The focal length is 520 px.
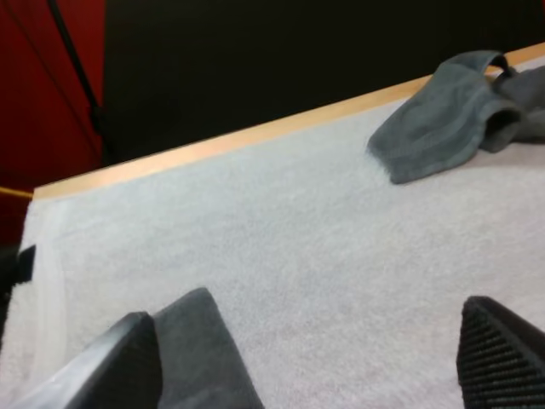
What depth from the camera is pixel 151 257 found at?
638 millimetres

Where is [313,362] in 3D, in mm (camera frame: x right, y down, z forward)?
(28, 136, 477)

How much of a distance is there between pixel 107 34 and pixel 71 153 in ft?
0.926

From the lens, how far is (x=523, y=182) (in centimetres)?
62.8

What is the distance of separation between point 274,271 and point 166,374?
16.6cm

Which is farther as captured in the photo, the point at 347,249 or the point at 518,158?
the point at 518,158

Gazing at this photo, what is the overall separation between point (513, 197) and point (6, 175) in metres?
1.078

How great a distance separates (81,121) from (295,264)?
808 mm

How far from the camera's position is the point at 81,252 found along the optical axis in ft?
2.196

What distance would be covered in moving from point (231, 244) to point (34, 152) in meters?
0.765

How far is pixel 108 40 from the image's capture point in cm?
116.4

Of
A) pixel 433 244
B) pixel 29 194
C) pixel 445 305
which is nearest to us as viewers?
pixel 445 305

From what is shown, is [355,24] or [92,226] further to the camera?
[355,24]

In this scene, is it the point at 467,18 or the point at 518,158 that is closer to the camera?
the point at 518,158

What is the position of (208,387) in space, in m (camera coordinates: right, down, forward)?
(-0.065, 0.151, 0.454)

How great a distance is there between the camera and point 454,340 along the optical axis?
469 millimetres

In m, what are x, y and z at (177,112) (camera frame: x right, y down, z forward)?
(-0.252, -0.240, 1.238)

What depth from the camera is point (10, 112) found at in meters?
1.120

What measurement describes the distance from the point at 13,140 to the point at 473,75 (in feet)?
3.153

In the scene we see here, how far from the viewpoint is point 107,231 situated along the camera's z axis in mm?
696

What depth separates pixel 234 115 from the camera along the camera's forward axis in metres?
1.249

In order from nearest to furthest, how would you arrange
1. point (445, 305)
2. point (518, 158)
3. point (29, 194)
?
point (445, 305), point (518, 158), point (29, 194)

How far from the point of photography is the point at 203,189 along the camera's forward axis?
2.422ft
